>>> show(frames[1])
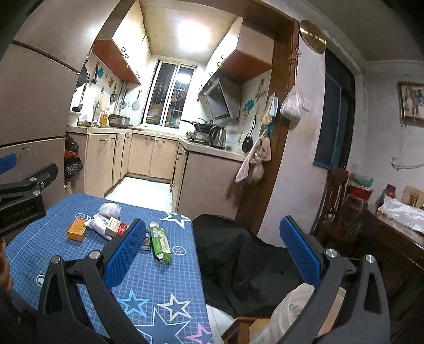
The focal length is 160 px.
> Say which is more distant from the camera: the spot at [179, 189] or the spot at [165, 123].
spot at [165, 123]
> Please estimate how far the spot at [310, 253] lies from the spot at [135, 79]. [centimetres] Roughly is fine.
302
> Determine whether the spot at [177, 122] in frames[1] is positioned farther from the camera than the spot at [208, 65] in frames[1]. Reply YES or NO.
YES
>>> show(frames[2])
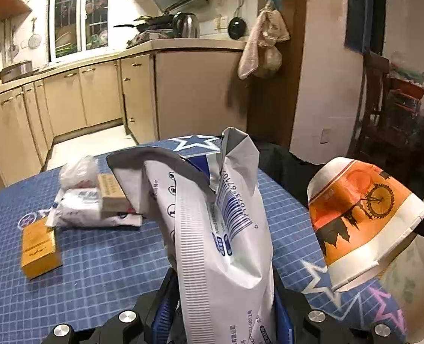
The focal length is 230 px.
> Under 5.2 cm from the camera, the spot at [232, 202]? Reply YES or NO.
NO
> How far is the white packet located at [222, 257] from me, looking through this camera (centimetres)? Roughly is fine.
8
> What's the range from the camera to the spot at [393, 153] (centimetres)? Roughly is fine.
109
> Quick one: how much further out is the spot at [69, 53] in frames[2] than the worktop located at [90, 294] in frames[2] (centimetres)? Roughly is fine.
194
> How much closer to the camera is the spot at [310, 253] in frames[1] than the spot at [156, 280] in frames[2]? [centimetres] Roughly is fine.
15
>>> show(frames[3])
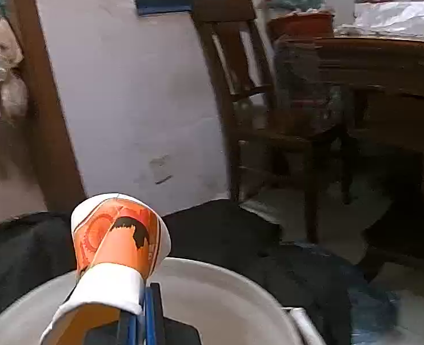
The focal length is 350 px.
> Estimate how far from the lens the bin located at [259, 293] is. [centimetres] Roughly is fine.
25
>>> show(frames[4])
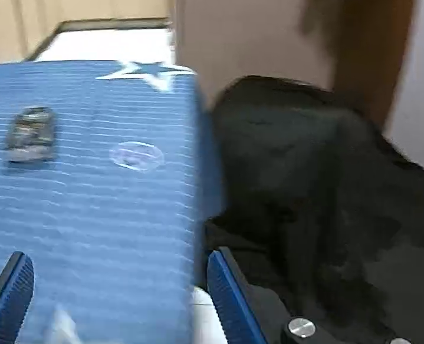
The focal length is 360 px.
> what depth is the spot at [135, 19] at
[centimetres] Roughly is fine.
238
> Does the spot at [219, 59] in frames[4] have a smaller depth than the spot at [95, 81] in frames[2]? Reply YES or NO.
YES
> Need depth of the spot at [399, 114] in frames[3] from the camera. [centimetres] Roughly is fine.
60
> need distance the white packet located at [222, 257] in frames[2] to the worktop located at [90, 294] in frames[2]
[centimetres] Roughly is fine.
20
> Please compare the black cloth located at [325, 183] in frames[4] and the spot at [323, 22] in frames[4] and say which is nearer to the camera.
black cloth located at [325, 183] in frames[4]
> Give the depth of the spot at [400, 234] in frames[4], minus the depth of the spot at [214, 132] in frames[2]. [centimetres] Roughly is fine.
-45
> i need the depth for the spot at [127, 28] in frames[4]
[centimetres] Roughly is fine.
239
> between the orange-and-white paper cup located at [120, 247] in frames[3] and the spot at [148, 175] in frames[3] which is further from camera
spot at [148, 175] in frames[3]
